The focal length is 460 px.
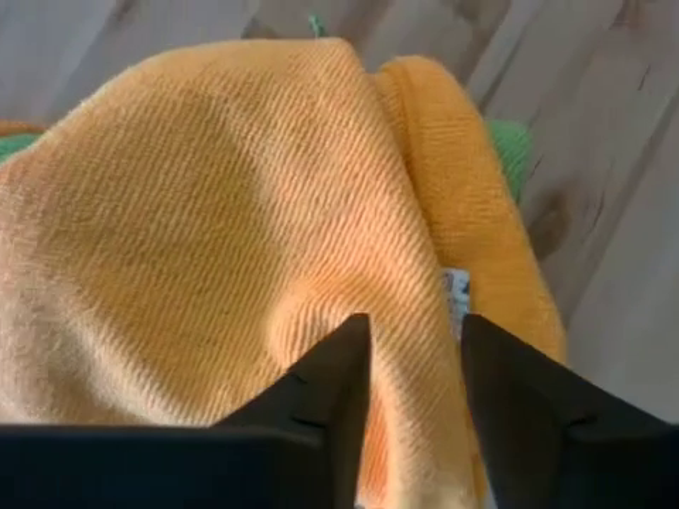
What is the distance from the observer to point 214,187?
0.138 metres

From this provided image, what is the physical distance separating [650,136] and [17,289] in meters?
0.249

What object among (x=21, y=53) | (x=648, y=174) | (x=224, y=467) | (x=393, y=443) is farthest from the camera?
(x=648, y=174)

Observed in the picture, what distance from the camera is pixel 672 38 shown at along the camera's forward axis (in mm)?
200

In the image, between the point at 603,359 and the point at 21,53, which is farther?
the point at 603,359

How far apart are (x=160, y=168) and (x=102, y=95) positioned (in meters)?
0.027

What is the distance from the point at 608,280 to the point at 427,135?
124mm

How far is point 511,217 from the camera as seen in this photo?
13.8cm

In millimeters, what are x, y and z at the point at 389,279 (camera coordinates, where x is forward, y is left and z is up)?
(129, -14, -7)

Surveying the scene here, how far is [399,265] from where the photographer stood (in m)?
0.129

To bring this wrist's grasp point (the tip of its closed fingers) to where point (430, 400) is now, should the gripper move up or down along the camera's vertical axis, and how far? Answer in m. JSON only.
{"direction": "down", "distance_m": 0.021}

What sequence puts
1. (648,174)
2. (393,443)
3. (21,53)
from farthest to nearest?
(648,174), (21,53), (393,443)

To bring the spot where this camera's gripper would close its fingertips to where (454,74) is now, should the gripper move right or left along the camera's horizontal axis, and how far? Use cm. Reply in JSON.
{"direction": "right", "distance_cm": 2.9}

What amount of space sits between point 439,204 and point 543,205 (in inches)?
3.33

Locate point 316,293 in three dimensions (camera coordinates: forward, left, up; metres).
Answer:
(0.134, 0.007, -0.011)

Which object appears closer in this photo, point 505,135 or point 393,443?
point 393,443

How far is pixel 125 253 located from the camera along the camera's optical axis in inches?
5.19

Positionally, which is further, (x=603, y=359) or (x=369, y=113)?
(x=603, y=359)

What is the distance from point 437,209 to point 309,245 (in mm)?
41

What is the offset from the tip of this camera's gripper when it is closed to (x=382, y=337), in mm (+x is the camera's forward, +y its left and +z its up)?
(18, 8, -3)

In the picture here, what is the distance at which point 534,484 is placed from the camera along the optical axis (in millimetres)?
66

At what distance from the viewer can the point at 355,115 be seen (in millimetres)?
137

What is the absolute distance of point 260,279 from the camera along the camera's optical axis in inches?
5.51

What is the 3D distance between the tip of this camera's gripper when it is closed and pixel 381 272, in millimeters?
28

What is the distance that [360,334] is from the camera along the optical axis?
0.092 meters

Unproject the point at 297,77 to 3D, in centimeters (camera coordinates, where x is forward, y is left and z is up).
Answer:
(14.3, 1.3, 5.5)

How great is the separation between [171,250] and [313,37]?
0.351 feet
